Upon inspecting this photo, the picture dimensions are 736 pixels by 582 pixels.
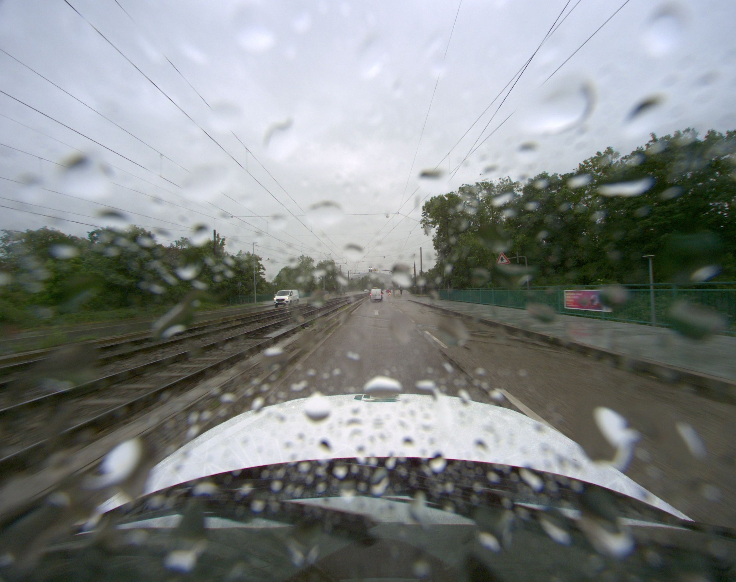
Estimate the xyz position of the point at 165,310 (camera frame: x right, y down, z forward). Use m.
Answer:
(-16.15, 1.64, 21.45)

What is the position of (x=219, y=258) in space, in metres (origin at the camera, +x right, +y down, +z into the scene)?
(-23.20, -4.57, 41.47)

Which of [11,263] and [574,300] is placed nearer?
[574,300]

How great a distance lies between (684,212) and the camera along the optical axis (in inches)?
868

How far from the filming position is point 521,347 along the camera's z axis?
23.1ft

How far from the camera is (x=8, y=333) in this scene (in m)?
8.48

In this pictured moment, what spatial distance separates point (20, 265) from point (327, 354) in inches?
2414

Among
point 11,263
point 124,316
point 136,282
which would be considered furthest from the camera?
point 11,263

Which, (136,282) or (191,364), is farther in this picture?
(136,282)

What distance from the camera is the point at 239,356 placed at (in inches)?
258

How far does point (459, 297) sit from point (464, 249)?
15.9ft

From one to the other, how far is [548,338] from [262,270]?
47.5m

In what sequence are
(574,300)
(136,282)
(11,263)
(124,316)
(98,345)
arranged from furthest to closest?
1. (11,263)
2. (136,282)
3. (124,316)
4. (574,300)
5. (98,345)

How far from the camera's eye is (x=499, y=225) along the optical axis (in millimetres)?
35280

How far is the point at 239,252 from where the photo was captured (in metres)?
42.8

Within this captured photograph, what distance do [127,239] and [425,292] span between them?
65.2m

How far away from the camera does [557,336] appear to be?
7567mm

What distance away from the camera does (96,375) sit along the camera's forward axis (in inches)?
217

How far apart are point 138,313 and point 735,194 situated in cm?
4378

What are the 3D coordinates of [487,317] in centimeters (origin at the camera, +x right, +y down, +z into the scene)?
(524, 127, 1261)

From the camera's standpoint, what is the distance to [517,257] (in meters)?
35.3

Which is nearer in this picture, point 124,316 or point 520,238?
point 124,316

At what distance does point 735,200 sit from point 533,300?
19740mm
